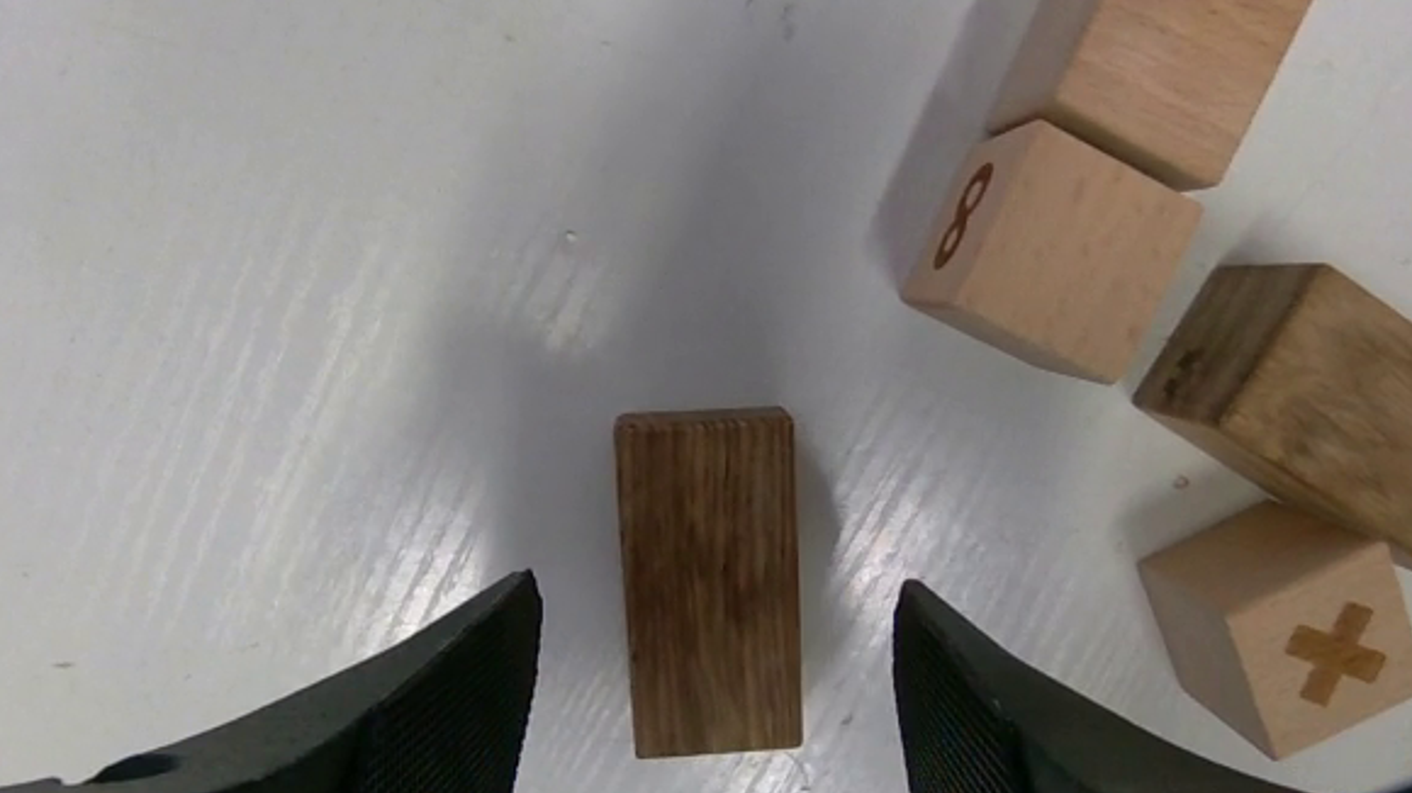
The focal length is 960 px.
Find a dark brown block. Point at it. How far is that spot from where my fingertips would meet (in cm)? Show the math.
Where the fingertips would meet: at (710, 593), depth ≈ 14.9 cm
Dark brown block: at (709, 585), depth ≈ 16.1 cm
Forward = object depth - fingertip depth = 16.1 - 14.9 = 1.2 cm
Right of the fingertips ≈ -0.1 cm
Down from the fingertips ≈ 0.0 cm
Total distance = √(forward² + right² + down²) = √(1.2² + (-0.1)² + 0.0²) = 1.2 cm
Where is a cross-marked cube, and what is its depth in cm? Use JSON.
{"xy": [1291, 633], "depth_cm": 15.5}
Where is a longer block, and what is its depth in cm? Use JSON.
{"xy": [1340, 412], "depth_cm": 14.8}
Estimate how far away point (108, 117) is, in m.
0.15
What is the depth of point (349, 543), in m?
0.17
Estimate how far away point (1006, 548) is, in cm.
17.9
